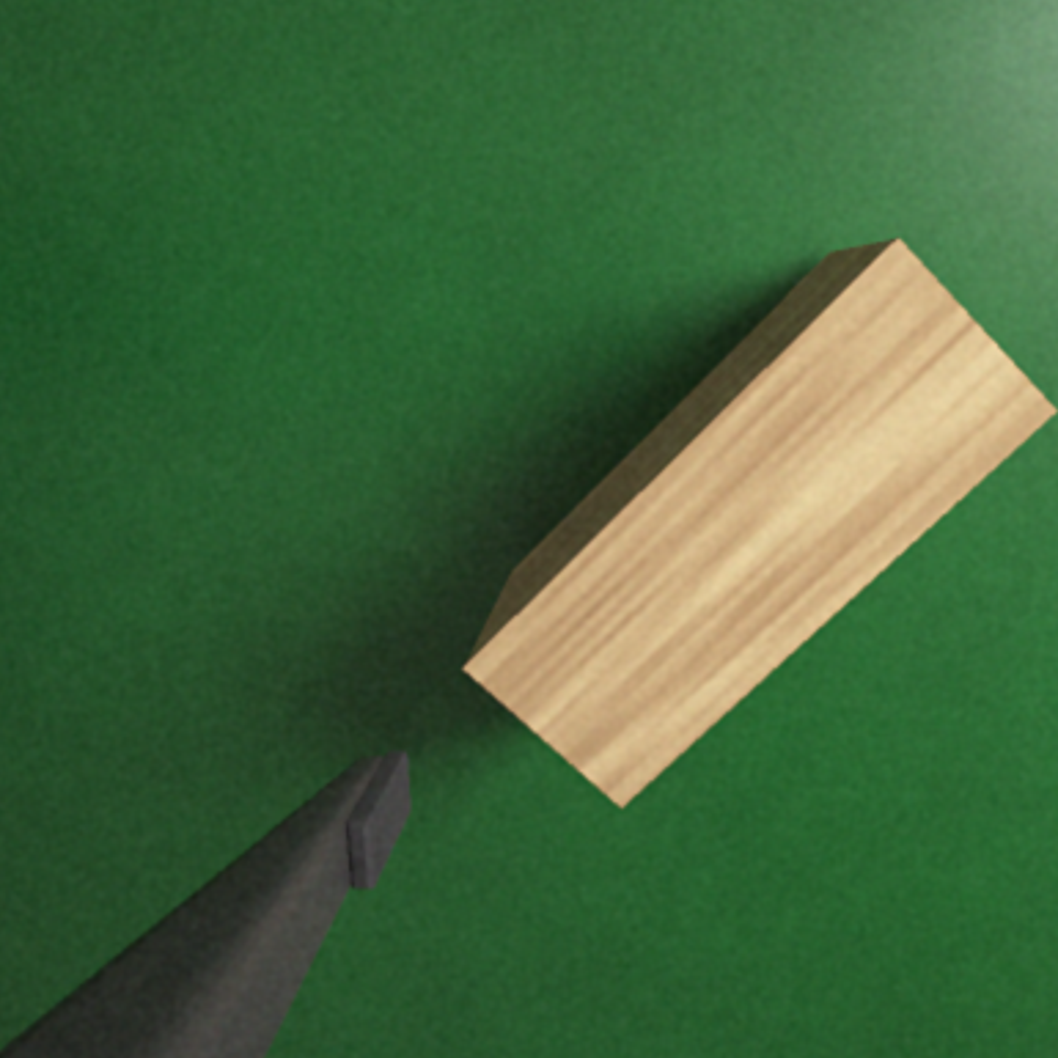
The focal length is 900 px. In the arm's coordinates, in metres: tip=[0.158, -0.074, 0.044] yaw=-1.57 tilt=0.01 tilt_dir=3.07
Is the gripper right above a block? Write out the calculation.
Block: pixel (754, 515)
Where the gripper would land: (708, 573)
Gap right in the image ≈ 0.009 m
Gap up in the image ≈ 0.012 m
Image right, in the arm's axes = (cos(yaw), sin(yaw)) = (cos(-1.57), sin(-1.57)) = (0.001, -1.000)
Image up, in the arm's axes = (-sin(yaw), cos(yaw)) = (1.000, 0.001)
Move = gap right * image right + gap up * image up = 0.009 * (0.001, -1.000) + 0.012 * (1.000, 0.001) = (0.012, -0.009) m
New position = tip + move = (0.158, -0.074) + (0.012, -0.009) = (0.170, -0.083) m
Length of the move = sqrt(0.012^2 + (-0.009)^2) = 0.015 m
Lined up (within 0.02 m)? 0.015 < 0.02, so yes
